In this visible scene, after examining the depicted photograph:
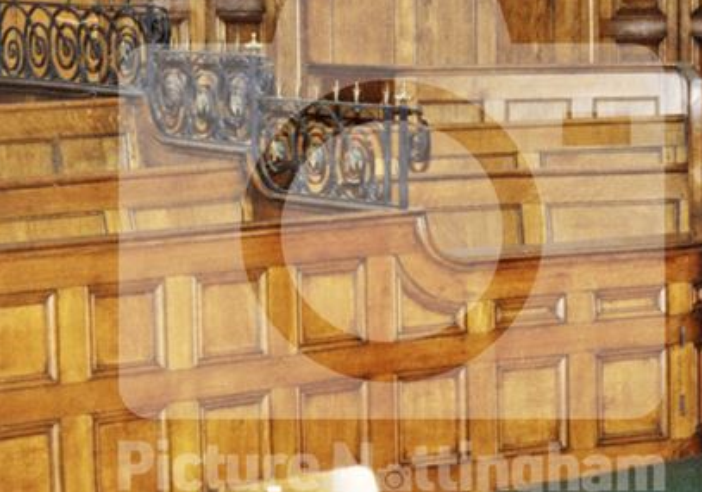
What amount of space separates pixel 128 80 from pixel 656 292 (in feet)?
7.13

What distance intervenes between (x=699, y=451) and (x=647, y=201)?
0.81 m

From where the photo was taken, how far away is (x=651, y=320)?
6.57m

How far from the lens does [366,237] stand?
6047mm

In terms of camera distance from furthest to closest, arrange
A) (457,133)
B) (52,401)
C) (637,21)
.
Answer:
(637,21), (457,133), (52,401)

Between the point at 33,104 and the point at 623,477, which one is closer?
the point at 623,477

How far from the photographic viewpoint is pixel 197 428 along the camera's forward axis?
5787 mm

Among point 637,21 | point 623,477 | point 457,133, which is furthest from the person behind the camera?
point 637,21

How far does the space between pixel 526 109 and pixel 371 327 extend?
176 centimetres

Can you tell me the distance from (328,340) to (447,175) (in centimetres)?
95

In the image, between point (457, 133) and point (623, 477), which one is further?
point (457, 133)

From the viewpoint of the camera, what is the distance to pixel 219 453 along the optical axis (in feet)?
19.1

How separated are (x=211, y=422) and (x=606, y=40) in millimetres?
5253

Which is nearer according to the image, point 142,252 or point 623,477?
point 623,477

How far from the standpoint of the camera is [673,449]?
664 cm

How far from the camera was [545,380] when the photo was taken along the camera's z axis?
6.38m

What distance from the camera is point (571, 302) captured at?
6412mm

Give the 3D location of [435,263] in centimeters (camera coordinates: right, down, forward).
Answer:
(24, 5, 615)

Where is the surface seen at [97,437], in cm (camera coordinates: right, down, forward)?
(-65, 49, 562)

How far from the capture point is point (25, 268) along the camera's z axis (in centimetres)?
549

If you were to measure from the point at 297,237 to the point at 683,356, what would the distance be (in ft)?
4.69

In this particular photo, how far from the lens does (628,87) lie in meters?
7.92

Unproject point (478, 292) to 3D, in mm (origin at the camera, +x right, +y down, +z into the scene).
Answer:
(361, 132, 6213)
